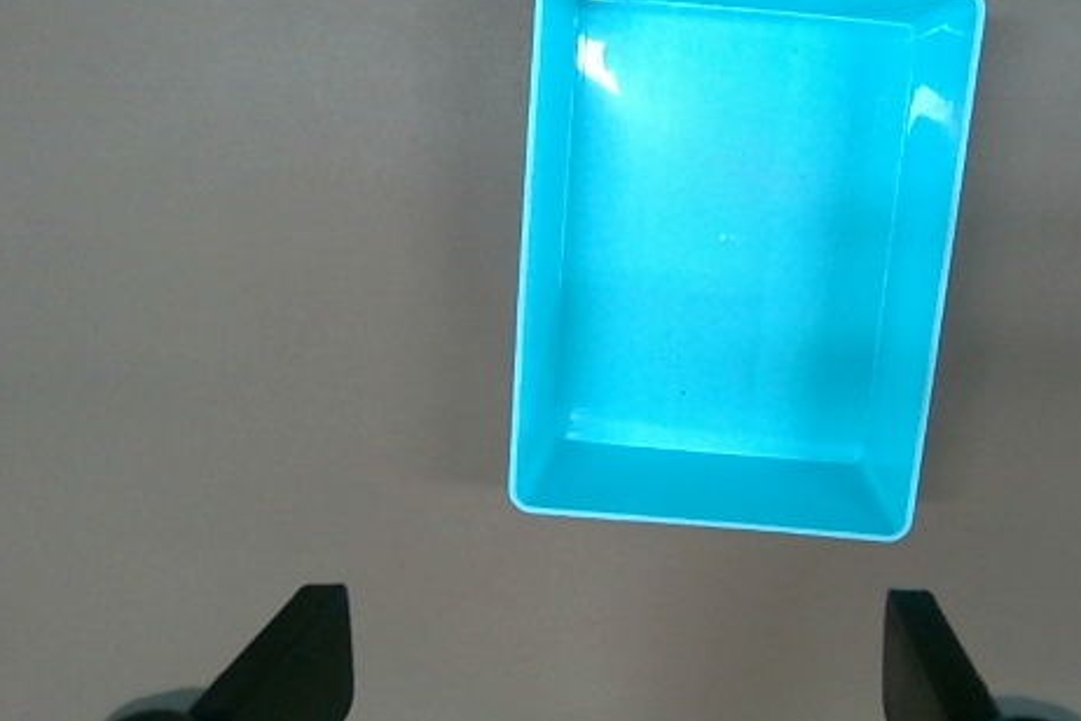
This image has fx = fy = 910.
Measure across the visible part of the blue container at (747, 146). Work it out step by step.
Actual size ≈ 24.5 cm
Edges: (526, 229), (948, 265)
Size in the image = √((948 - 526)² + (265 - 229)²) = 424 px
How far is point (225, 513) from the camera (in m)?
0.645
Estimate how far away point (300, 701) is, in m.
0.133
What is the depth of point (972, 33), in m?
0.494
